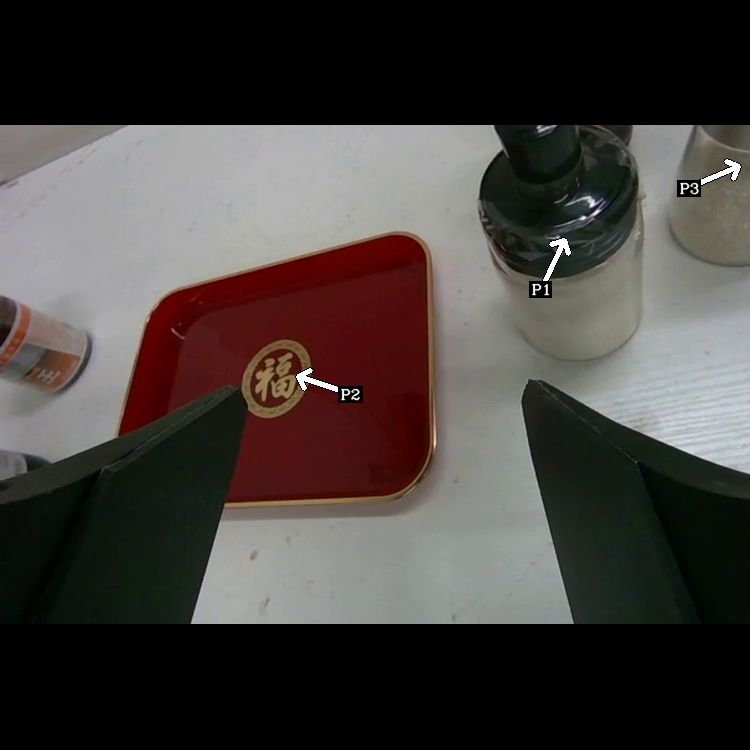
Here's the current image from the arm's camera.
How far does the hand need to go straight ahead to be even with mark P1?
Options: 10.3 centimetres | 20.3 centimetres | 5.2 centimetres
5.2 centimetres
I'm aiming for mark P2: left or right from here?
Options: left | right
left
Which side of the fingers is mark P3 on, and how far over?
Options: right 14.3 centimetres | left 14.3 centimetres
right 14.3 centimetres
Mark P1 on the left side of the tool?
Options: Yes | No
No
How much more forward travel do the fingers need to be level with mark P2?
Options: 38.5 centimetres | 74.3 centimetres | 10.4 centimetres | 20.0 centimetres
10.4 centimetres
